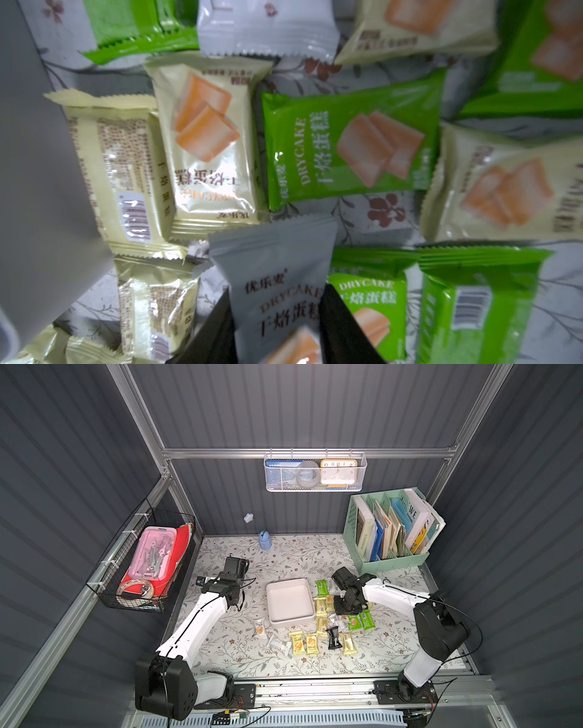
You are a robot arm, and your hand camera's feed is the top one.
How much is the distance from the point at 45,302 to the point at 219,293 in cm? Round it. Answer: roughly 8 centimeters
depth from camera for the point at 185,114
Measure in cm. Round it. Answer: 9 centimeters, roughly.
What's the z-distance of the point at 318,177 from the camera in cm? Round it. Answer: It's roughly 9 centimeters from the lens.
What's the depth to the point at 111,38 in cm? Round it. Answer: I'd say 8 centimeters.
